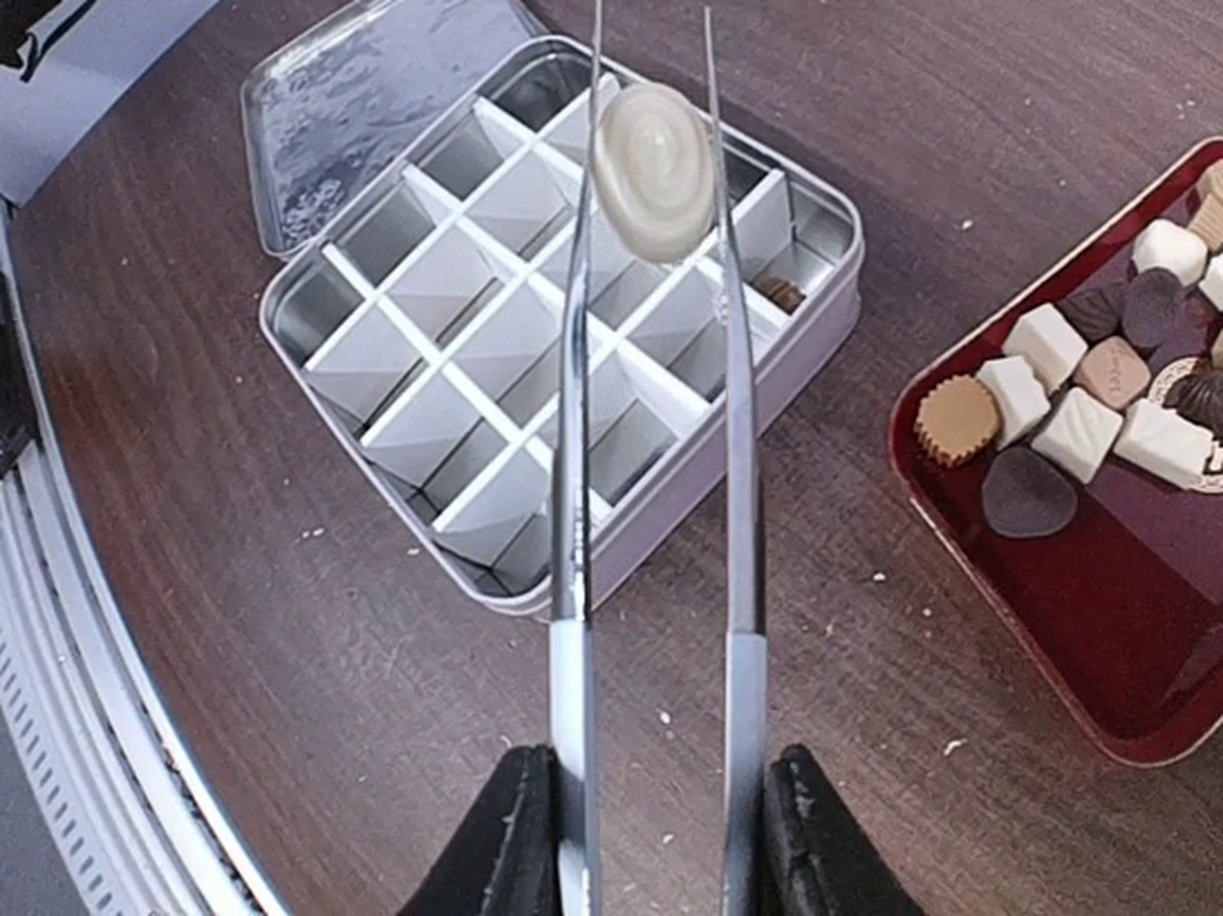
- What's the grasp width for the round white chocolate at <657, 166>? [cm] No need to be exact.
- 2 cm
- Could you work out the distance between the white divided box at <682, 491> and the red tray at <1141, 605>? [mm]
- 175 mm
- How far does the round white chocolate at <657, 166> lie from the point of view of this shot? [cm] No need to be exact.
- 14 cm
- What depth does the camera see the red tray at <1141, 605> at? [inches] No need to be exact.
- 9 in
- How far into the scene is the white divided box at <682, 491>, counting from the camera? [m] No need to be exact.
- 0.25 m
